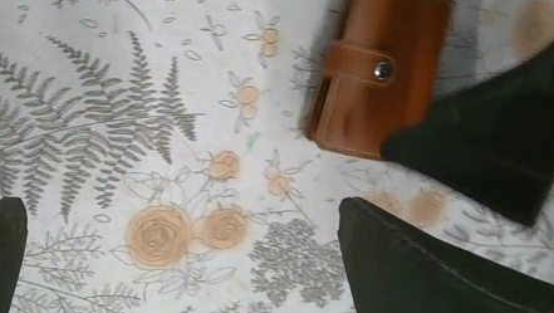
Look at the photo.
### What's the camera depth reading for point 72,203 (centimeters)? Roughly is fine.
29 cm.

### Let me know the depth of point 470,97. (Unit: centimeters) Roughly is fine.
27 cm.

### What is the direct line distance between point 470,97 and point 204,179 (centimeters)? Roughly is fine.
15 cm.

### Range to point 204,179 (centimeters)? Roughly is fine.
32 cm.

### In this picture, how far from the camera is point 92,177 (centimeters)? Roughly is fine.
29 cm.

